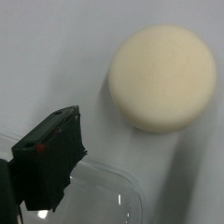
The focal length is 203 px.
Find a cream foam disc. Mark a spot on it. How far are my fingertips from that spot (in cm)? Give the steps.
Where the fingertips would meet: at (158, 125), depth ≈ 11.4 cm
Cream foam disc: at (162, 78), depth ≈ 11.4 cm
Ahead = object depth − fingertip depth = 11.4 − 11.4 = 0.0 cm
Right of the fingertips ≈ 0.3 cm
Down from the fingertips ≈ -2.7 cm
Distance = √(ahead² + right² + down²) = √(0.0² + 0.3² + (-2.7)²) = 2.7 cm
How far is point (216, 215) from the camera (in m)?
0.13
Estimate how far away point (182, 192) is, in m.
0.14
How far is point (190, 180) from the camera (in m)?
0.14
